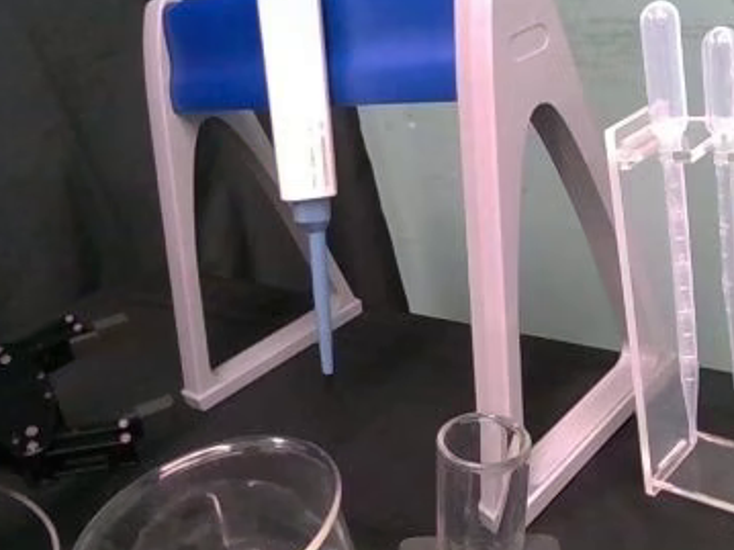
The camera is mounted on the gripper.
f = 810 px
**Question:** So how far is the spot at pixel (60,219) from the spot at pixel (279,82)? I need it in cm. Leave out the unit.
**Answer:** 53.8

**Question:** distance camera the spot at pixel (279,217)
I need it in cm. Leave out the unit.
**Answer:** 100.4

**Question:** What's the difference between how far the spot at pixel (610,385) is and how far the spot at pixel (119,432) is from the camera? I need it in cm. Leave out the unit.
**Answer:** 6.5

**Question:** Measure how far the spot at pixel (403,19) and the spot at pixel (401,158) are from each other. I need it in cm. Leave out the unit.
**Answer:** 62.5

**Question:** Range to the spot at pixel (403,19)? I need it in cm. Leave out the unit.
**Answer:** 38.5

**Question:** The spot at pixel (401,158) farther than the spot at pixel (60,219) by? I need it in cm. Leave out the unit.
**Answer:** 13.8

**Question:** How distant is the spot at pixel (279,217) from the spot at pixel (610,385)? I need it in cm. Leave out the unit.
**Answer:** 60.4

